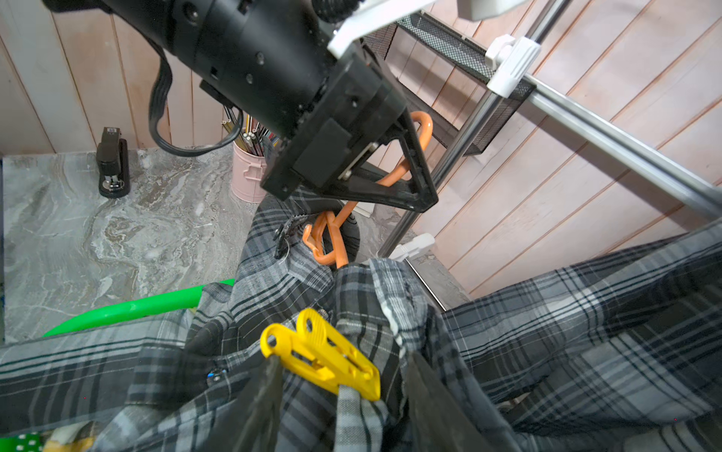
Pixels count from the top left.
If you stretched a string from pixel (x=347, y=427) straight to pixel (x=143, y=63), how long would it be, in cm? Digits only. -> 66.1
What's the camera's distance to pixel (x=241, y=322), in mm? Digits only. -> 191
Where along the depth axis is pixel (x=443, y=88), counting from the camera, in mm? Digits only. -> 605
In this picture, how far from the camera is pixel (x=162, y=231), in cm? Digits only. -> 43.3
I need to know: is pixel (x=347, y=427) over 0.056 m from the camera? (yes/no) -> Yes
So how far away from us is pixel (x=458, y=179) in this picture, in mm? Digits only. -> 610
